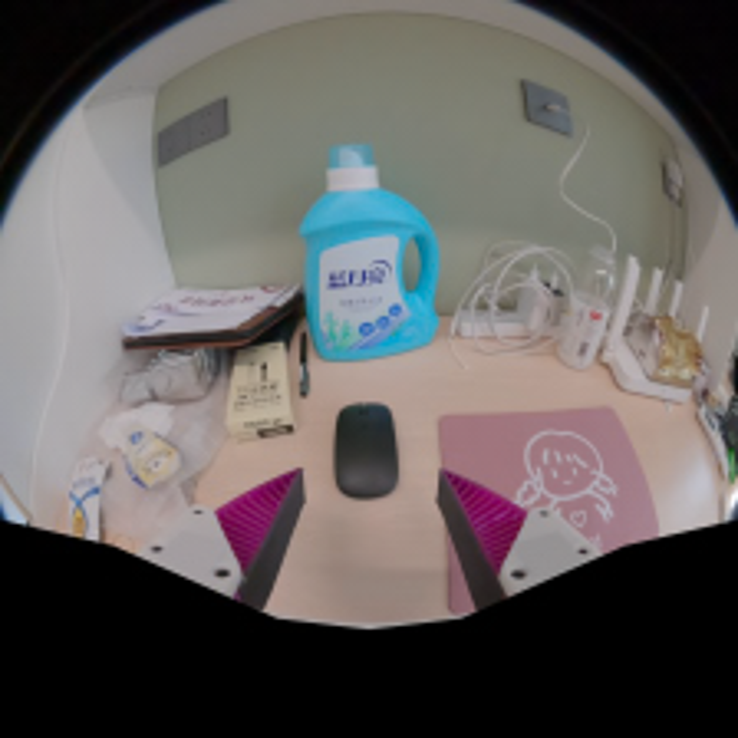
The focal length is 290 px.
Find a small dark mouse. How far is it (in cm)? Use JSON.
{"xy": [364, 433], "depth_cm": 26.3}
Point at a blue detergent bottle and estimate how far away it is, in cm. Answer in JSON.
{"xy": [357, 235], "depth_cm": 29.3}
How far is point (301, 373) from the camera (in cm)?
37.6
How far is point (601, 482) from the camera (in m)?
0.205
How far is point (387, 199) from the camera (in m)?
0.285
